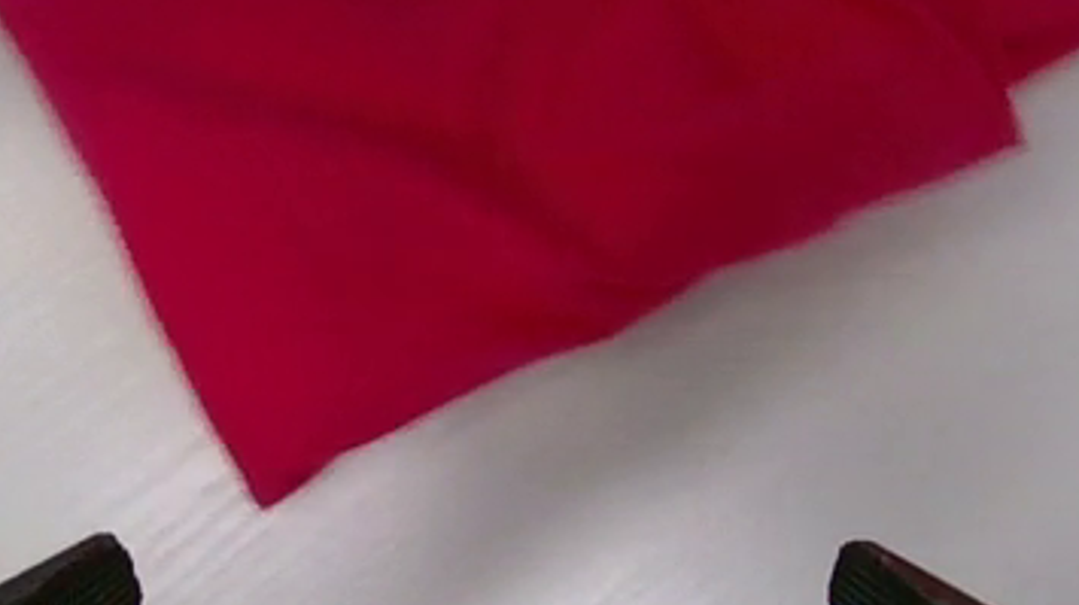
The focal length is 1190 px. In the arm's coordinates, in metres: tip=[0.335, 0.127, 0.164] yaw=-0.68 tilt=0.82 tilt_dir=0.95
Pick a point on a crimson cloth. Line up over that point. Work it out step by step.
Crimson cloth: pixel (448, 22)
Going straight down, the gripper lands at: (518, 456)
Gap right in the picture ≈ -0.015 m
Gap up in the picture ≈ 0.096 m
Picture right, in the arm's axes = (cos(yaw), sin(yaw)) = (cos(-0.68), sin(-0.68)) = (0.778, -0.629)
Picture up, in the arm's axes = (-sin(yaw), cos(yaw)) = (0.629, 0.778)
Move = gap right × picture right + gap up × picture up = -0.015 × (0.778, -0.629) + 0.096 × (0.629, 0.778) = (0.049, 0.084) m
Goal = tip + move = (0.335, 0.127) + (0.049, 0.084) = (0.384, 0.211) m
Distance to move = √(0.049² + 0.084²) = 0.097 m
Lined up already (within 0.02 m)? 0.097 ≥ 0.02, so no
